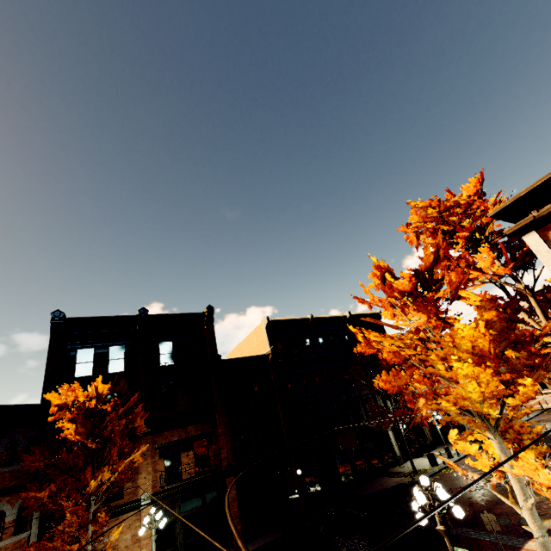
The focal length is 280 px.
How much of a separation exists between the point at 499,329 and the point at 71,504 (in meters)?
17.5

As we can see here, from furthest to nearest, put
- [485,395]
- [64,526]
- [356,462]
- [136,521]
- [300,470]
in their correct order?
1. [356,462]
2. [300,470]
3. [136,521]
4. [64,526]
5. [485,395]

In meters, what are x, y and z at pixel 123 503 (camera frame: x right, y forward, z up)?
(-8.45, 15.32, -12.66)

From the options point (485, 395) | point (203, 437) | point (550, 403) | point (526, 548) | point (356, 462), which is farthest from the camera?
point (550, 403)

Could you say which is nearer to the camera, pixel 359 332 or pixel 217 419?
pixel 217 419

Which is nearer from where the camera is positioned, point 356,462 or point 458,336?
point 458,336

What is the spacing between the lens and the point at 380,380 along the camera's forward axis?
8.84 meters

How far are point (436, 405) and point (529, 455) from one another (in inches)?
109

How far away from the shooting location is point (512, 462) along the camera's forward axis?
6.51m

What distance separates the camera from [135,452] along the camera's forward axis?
1459 cm

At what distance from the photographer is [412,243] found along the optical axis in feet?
70.7

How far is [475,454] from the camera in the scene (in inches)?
330

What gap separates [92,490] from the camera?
40.7 ft

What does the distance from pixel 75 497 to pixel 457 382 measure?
1806 cm

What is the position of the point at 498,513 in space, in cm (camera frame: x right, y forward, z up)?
(1031, 1276, -1102)

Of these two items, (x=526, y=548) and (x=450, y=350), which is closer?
(x=450, y=350)

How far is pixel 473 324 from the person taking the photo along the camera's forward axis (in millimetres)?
7098

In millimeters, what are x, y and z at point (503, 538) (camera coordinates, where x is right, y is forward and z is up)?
(8982, 10867, -10375)

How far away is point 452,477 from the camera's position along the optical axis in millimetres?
18688

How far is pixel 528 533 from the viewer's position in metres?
10.8

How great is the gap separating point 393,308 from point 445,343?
2.37 m

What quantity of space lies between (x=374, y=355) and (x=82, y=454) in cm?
2146

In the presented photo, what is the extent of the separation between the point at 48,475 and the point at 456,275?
778 inches
